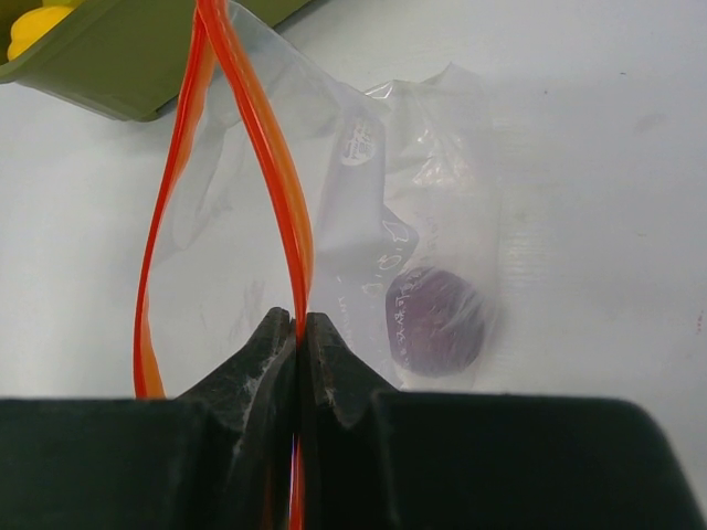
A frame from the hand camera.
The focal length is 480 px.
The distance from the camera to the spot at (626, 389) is 0.35 metres.
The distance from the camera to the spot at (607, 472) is 0.03 metres.
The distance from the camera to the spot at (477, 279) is 0.38 metres.
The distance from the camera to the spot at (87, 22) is 0.33 metres.
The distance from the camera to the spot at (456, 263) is 0.38 metres.
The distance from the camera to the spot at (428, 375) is 0.37 metres.
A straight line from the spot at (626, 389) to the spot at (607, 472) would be 0.37 metres long.
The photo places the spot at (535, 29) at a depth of 0.39 metres.
